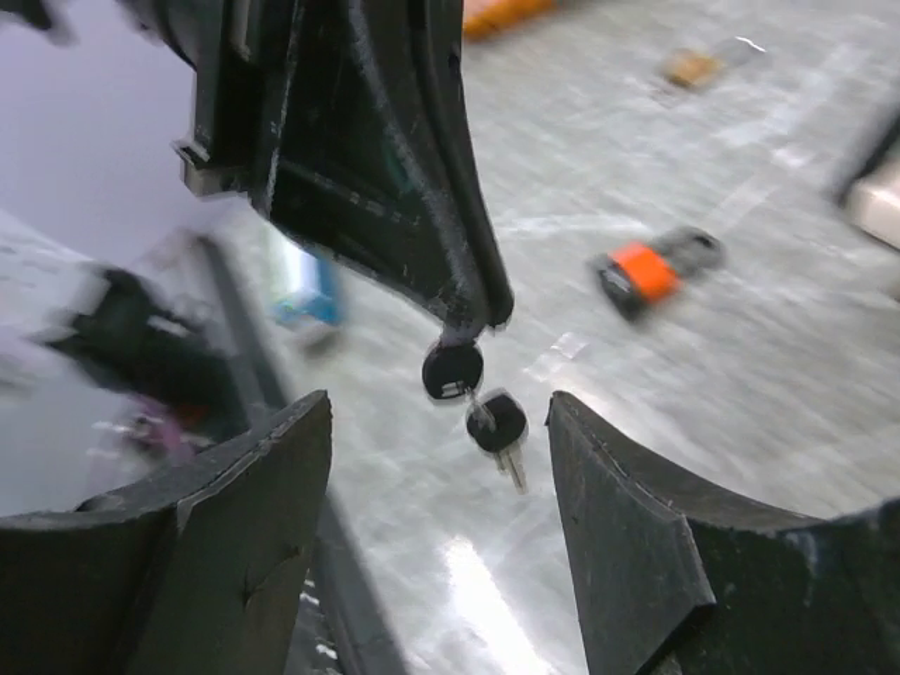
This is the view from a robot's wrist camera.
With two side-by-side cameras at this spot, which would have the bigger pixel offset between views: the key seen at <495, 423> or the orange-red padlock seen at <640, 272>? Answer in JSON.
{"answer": "the key"}

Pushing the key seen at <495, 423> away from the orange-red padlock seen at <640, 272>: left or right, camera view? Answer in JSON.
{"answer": "left"}

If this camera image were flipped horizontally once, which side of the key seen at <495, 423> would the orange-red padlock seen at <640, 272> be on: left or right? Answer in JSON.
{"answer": "left"}

